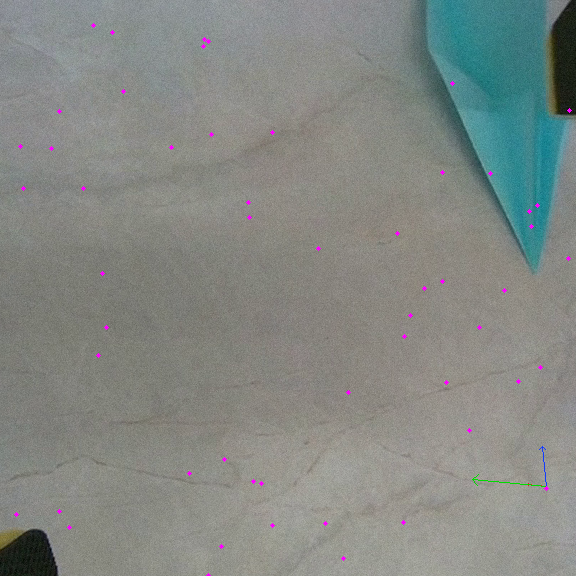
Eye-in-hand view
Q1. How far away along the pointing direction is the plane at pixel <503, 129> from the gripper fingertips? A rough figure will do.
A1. approx. 27cm

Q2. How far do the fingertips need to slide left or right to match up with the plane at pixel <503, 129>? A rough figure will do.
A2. 10cm to the right

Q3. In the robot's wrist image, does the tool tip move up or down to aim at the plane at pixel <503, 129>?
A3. up

